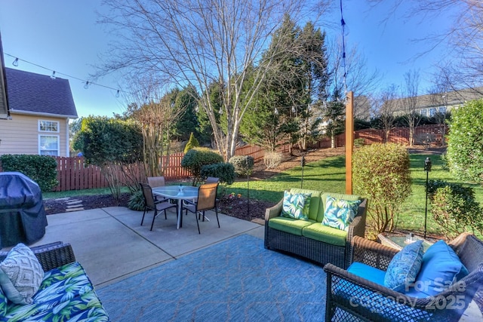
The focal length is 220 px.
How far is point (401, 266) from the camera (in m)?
1.64
